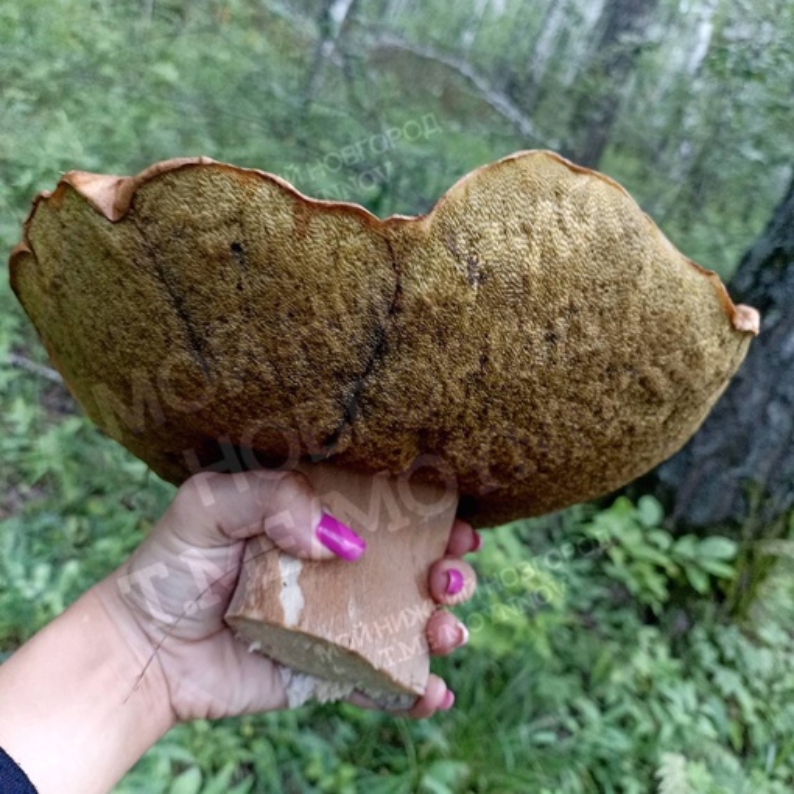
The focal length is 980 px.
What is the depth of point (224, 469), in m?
0.409
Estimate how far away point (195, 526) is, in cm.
41.0
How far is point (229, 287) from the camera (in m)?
0.292
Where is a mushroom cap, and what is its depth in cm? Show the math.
Location: (379, 326)
Opposite edges: (17, 295), (740, 357)
Apparent size = √((740 - 17)² + (357 - 295)²) = 726 px
Actual size ≈ 22.5 cm
Distance from the camera = focal length · actual size / apparent size = 980 · 22.5 / 726 = 30.4 cm
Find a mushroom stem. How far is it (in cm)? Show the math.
Location: (351, 597)
Opposite edges: (291, 702), (413, 484)
Apparent size = √((413 - 291)² + (702 - 484)²) = 250 px
Actual size ≈ 9.8 cm
Distance from the camera = focal length · actual size / apparent size = 980 · 9.8 / 250 = 38.4 cm
